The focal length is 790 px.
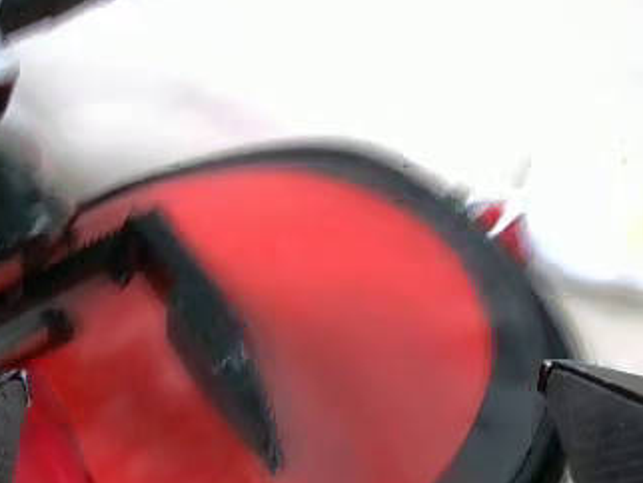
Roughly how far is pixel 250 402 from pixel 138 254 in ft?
0.18

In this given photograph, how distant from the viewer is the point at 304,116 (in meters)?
0.37

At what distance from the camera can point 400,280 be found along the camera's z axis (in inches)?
10.66

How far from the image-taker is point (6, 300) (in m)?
0.19

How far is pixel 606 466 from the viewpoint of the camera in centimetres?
9.2

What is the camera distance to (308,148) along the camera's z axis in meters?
0.33

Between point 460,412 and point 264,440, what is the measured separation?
6.6 centimetres

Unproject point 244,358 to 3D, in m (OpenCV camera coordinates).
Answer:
(-0.020, 0.030, 0.202)

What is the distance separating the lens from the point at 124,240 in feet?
0.71

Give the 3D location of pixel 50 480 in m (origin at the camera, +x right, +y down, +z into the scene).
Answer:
(-0.074, 0.066, 0.203)

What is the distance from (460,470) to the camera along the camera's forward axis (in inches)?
8.78

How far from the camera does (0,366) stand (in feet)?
0.66

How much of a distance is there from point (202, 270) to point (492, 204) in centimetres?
13.7

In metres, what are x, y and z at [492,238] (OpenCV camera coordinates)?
(0.058, 0.000, 0.288)

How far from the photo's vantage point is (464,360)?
0.822ft
